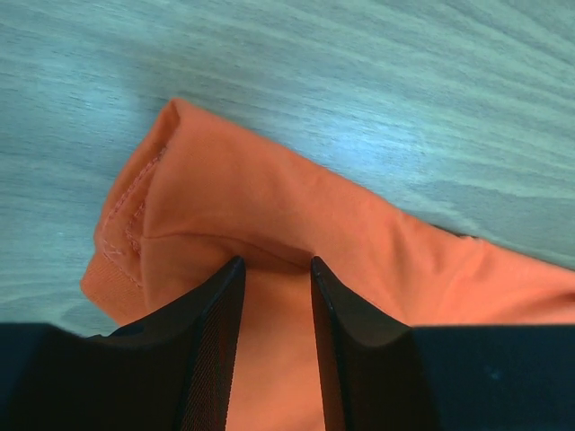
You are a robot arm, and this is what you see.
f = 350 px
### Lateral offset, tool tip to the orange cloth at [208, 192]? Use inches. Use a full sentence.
The side-to-side move that centers the gripper on the orange cloth at [208, 192] is 1.0 in left.

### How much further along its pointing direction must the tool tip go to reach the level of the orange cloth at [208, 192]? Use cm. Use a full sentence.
In the gripper's forward direction, the gap from the tips to the orange cloth at [208, 192] measures 1.2 cm.

